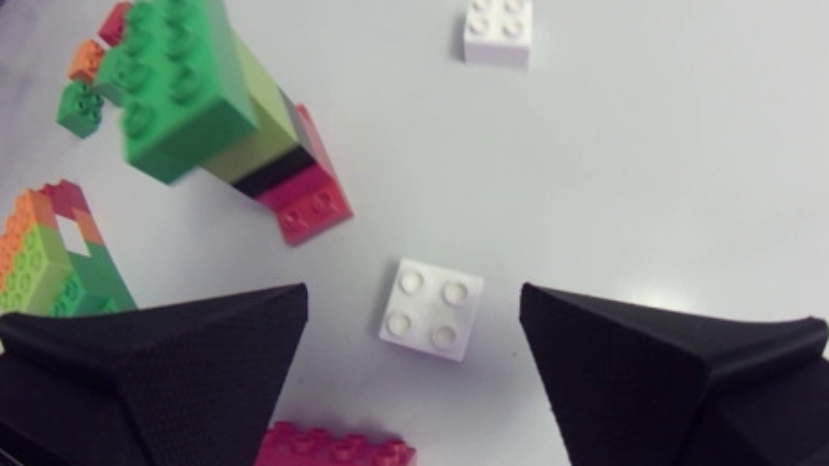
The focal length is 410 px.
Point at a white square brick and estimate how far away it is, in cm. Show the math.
Pixel: (428, 317)
Edge pixels: (390, 298), (473, 320)
Size in pixels = sqrt((473 - 390)^2 + (320 - 298)^2) = 86 px
Physical size: about 3.1 cm
Depth = focal length * physical size / size in pixels = 410 * 3.1 / 86 = 14.8 cm
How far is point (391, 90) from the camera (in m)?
0.20
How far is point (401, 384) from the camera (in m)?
0.15
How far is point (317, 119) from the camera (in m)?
0.20
